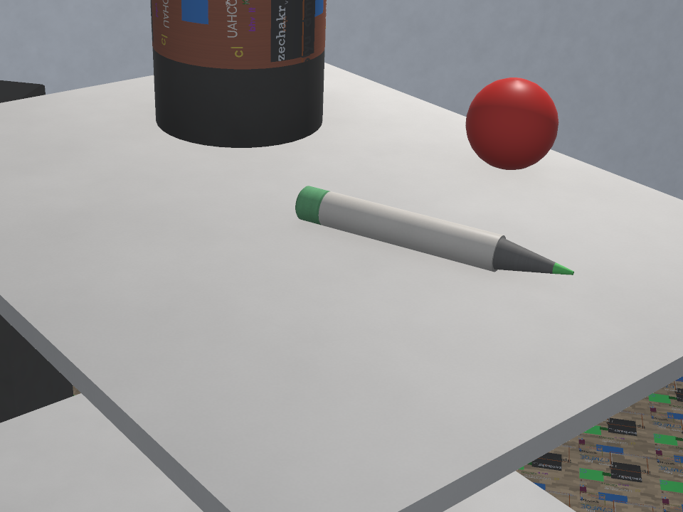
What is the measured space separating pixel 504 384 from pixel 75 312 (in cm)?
15.1

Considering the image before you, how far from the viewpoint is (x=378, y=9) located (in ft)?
9.868

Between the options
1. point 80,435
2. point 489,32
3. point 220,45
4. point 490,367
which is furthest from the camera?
point 489,32

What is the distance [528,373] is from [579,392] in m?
0.018

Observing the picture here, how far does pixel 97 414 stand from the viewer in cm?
65.2

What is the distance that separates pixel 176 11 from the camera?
49.5 centimetres

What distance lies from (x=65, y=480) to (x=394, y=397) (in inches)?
12.93

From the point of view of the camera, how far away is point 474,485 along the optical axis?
300 mm

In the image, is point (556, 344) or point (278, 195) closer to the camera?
point (556, 344)

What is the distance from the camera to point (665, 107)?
351.0 centimetres

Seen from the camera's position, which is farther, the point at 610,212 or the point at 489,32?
the point at 489,32

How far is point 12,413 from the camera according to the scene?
246.4 centimetres

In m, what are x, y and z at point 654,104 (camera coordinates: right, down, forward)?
(1.045, -0.507, 3.489)

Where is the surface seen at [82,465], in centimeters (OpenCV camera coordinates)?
(-15.0, 12.1, 60.7)

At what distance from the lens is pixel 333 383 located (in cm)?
33.3

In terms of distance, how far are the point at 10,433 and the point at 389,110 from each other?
29.9 cm

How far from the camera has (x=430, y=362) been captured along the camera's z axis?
347mm

